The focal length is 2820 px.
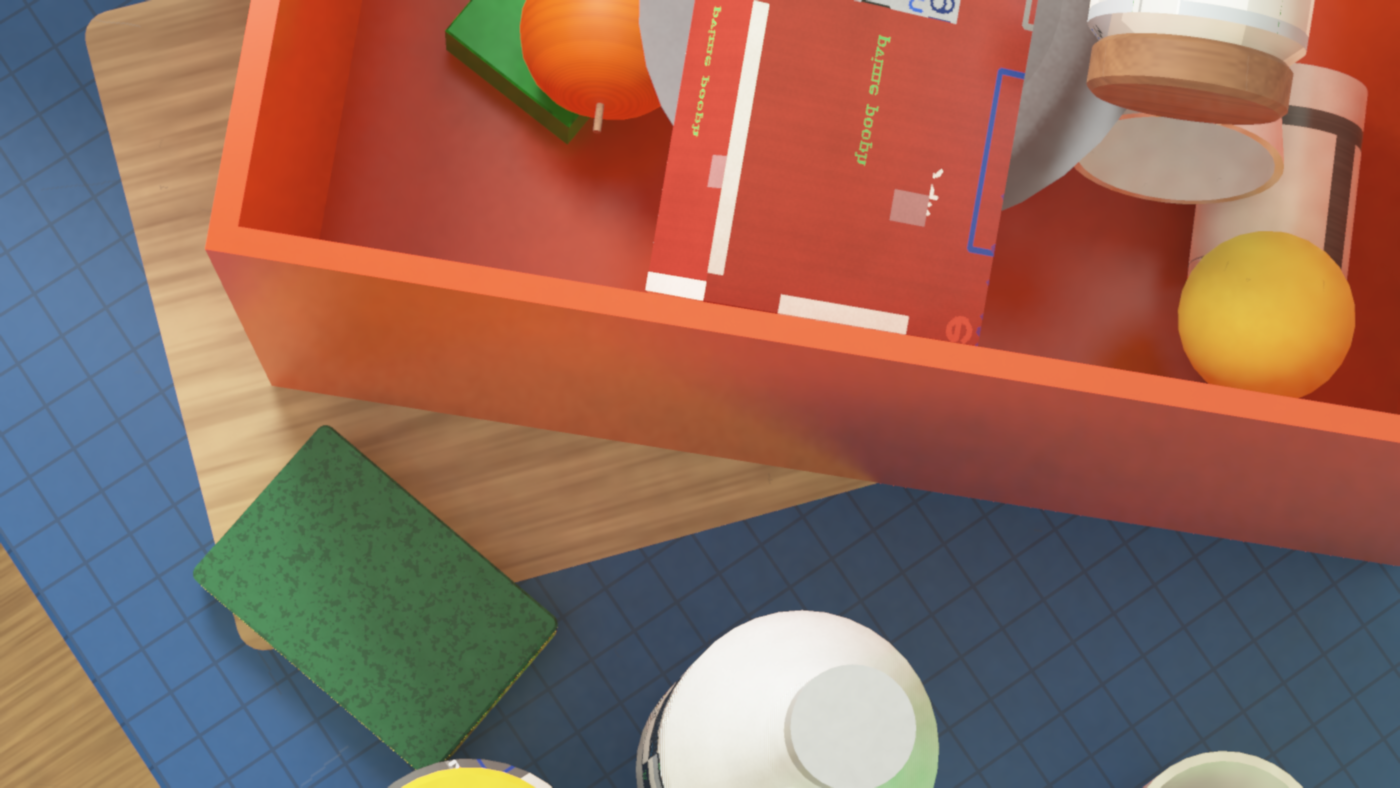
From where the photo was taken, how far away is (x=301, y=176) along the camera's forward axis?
89.5 centimetres

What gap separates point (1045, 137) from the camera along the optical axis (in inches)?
34.54

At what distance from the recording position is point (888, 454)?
3.023 feet

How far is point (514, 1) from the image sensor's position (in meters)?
0.975

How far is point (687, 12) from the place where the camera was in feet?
3.016

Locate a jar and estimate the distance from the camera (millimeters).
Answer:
(1198, 57), 806 millimeters

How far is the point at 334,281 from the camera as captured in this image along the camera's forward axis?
776mm

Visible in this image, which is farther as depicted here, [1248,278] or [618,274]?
[618,274]

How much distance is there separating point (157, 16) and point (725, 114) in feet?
0.932

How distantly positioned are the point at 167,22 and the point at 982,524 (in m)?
0.337

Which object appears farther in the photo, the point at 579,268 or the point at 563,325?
the point at 579,268

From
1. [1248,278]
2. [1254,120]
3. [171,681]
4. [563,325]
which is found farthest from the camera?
[171,681]

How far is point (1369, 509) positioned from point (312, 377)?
348 mm

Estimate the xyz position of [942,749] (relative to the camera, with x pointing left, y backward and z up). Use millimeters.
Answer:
(-84, -971, -123)

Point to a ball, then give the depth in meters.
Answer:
[1267,315], 0.893 meters

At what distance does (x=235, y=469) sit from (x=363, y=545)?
60 millimetres

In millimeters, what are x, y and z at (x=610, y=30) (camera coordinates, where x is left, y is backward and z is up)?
(29, -915, 118)

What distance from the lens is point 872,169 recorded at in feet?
2.681

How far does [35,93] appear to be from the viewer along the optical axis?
987mm
